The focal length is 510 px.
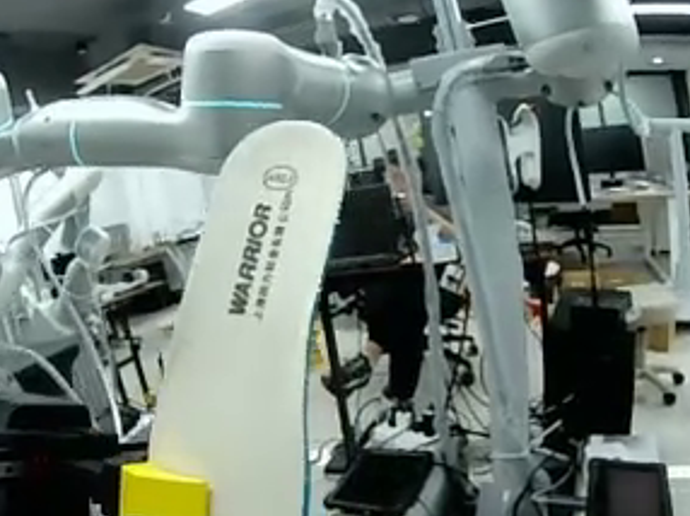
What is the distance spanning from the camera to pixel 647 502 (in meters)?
0.83

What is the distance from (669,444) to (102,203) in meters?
5.91

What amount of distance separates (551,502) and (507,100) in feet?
2.79

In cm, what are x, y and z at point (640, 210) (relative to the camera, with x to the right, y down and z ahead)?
(312.0, -63.1, 477.7)

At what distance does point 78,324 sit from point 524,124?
5.635 feet

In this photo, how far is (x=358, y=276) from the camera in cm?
159.2

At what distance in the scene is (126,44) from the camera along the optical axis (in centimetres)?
477.8

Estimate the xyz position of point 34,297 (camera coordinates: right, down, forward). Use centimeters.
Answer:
(-125.4, 11.5, 180.3)

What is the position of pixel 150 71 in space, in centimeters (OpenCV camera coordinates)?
(-191.7, -199.9, 474.9)

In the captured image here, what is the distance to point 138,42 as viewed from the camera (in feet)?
15.70

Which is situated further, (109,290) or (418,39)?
(418,39)

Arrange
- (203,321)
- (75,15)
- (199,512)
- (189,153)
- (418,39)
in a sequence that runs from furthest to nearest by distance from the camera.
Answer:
(418,39)
(75,15)
(189,153)
(203,321)
(199,512)

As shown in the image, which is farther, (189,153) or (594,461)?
(594,461)

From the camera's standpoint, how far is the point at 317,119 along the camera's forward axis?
754 millimetres

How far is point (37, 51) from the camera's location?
14.062ft

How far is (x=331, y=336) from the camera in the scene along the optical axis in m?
1.76

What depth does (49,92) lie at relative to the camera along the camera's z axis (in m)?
4.46

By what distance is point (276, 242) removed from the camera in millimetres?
220

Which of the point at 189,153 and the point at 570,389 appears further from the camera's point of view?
the point at 570,389

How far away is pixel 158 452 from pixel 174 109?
46.6 centimetres

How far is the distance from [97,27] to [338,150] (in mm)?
5490

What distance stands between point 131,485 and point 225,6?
3.79 metres

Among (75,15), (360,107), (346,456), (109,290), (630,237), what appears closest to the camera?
(360,107)
